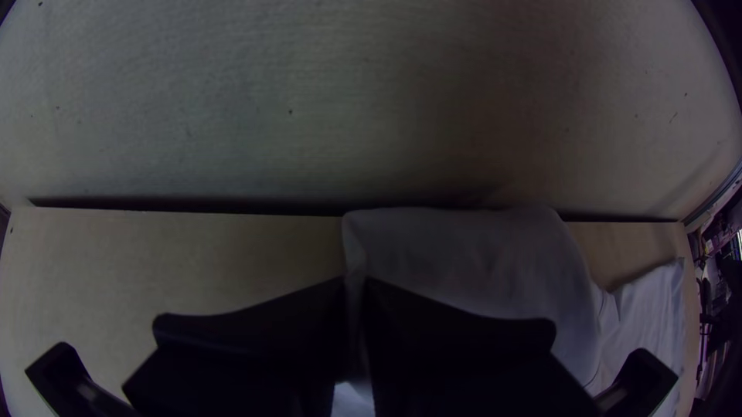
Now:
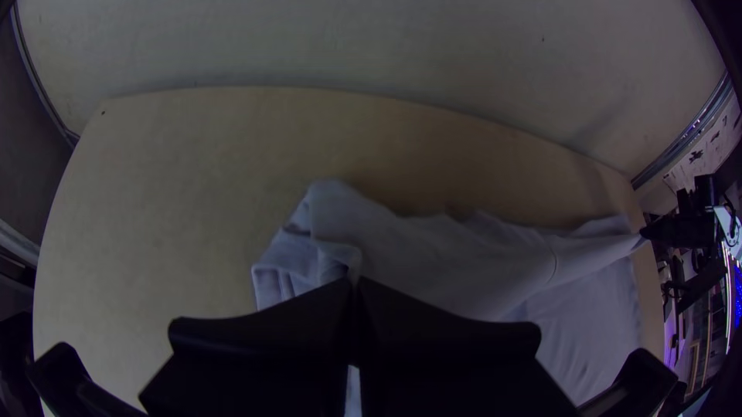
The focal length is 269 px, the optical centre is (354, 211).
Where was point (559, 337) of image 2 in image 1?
out of view
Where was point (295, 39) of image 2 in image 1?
[173, 103]
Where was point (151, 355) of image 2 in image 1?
out of view
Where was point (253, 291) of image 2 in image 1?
out of view
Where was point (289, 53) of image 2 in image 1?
[176, 135]
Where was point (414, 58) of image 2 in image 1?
[491, 122]
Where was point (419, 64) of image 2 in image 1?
[498, 135]
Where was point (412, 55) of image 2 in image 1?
[487, 117]
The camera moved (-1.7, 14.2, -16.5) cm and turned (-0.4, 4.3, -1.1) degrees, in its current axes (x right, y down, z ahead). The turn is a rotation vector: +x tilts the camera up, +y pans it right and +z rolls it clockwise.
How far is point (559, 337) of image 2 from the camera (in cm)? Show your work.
Match in image 1: out of view, so can't triangulate
Depth by eye ≈ 21.8 cm
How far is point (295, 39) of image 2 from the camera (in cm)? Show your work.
Match in image 1: (173, 103)
Lens distortion: too large to triangulate
Depth by eye ≈ 24.4 cm
